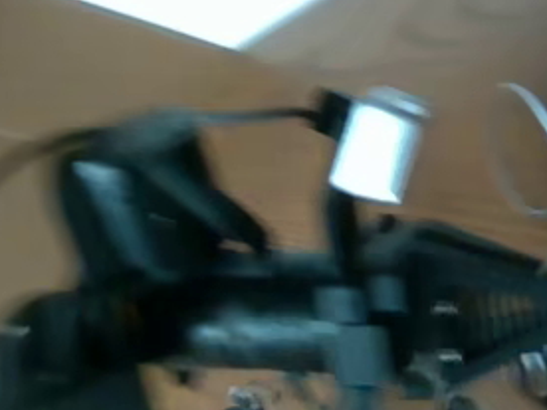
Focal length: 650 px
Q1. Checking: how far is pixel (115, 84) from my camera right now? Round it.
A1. 102 centimeters

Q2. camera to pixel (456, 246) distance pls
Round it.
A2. 28 centimeters

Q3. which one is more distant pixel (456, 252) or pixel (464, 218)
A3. Pixel (464, 218)

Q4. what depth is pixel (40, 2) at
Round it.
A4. 98 centimeters

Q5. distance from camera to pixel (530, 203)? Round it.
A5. 44 centimeters

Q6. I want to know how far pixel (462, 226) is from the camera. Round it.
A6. 49 centimeters

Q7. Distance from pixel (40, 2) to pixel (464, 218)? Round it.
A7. 76 centimeters

